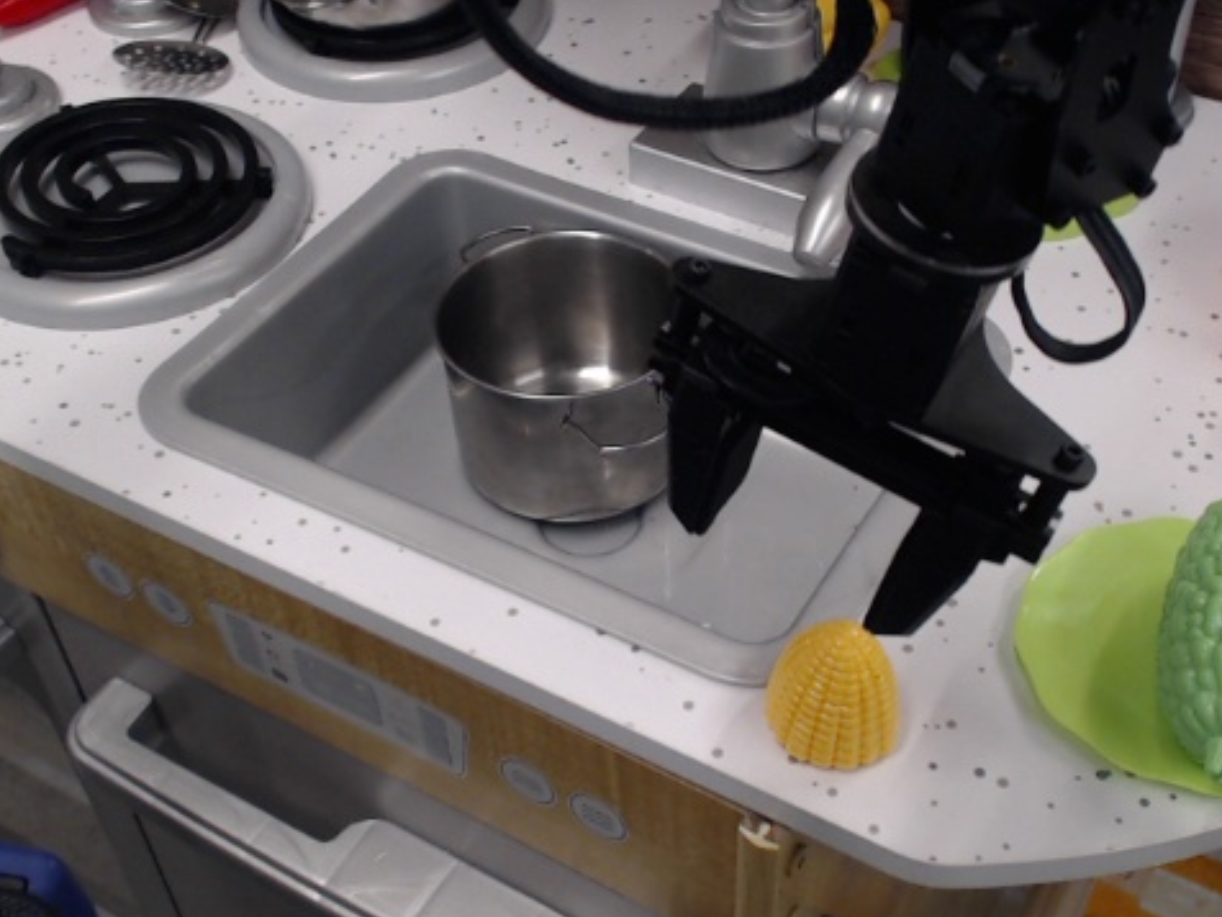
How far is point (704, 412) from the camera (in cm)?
35.5
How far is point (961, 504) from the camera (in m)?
0.340
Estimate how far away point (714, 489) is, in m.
0.383
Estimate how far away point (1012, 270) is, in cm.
30.4
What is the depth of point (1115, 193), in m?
0.303
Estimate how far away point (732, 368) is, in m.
0.353
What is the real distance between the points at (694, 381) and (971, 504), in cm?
6.7
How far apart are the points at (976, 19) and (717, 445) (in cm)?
11.3
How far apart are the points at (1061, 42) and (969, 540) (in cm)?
10.7
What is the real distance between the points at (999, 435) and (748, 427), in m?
0.071
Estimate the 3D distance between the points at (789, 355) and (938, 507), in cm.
4.7
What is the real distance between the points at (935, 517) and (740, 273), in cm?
7.0
